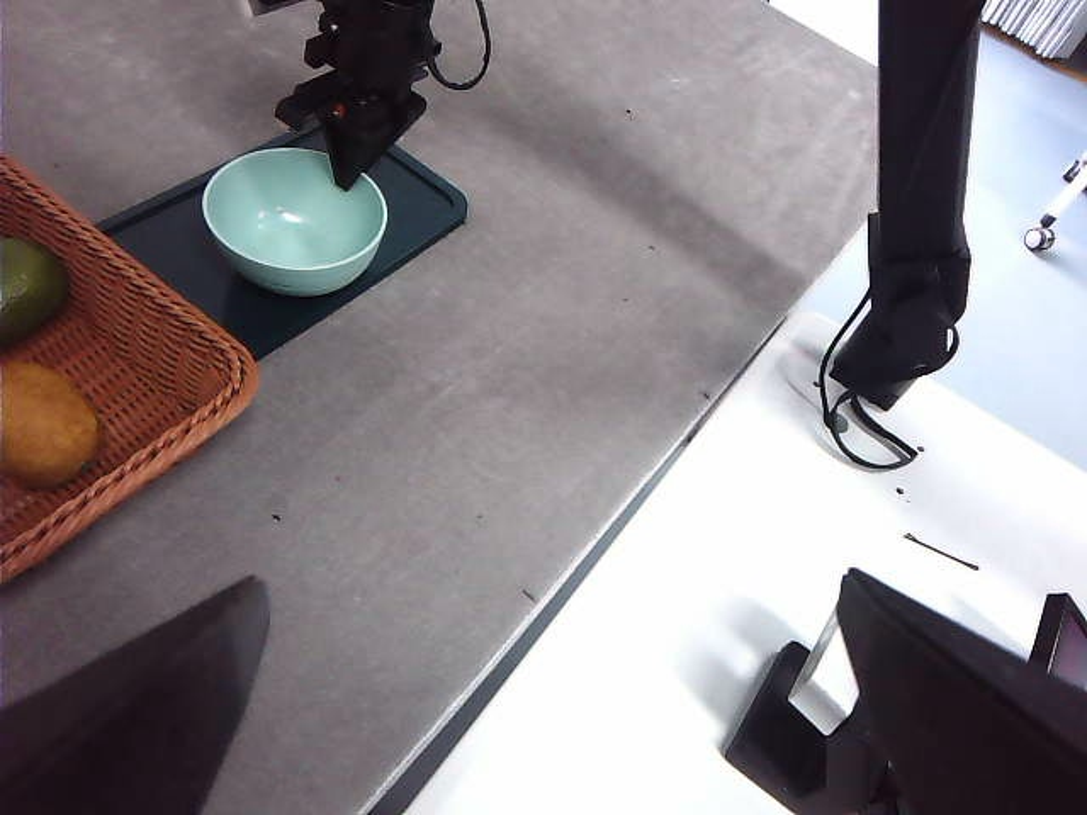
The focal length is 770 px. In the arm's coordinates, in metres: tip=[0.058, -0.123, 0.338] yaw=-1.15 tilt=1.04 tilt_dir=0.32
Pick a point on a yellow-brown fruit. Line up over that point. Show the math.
Yellow-brown fruit: pixel (43, 425)
Where the gripper would land: below the picture
Offset right in the picture ≈ -0.231 m
Offset up in the picture ≈ 0.192 m
Picture right, in the arm's axes = (cos(yaw), sin(yaw)) = (cos(-1.15), sin(-1.15)) = (0.408, -0.913)
Picture up, in the arm's axes = (-sin(yaw), cos(yaw)) = (0.913, 0.408)
Move = offset right × picture right + offset up × picture up = -0.231 × (0.408, -0.913) + 0.192 × (0.913, 0.408) = (0.081, 0.289) m
New position = tip + move = (0.058, -0.123) + (0.081, 0.289) = (0.139, 0.166) m
Distance to move = √(0.081² + 0.289²) = 0.300 m
Lined up to begin with (within 0.02 m)? 0.300 ≥ 0.02, so no
